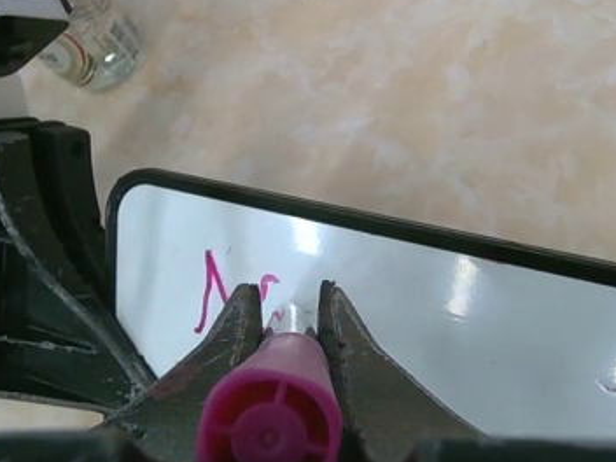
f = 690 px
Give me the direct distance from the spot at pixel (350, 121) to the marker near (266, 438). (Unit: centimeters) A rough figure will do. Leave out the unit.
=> 34
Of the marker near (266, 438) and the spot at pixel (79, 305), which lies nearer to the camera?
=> marker near (266, 438)
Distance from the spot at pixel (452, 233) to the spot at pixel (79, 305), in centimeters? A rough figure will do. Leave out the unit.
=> 14
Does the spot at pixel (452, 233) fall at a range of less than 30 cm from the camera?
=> Yes
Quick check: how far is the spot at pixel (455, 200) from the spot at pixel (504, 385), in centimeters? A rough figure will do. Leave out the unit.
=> 18
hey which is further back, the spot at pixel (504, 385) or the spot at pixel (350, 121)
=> spot at pixel (350, 121)
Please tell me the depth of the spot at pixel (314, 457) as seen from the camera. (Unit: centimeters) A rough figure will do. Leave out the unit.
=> 8
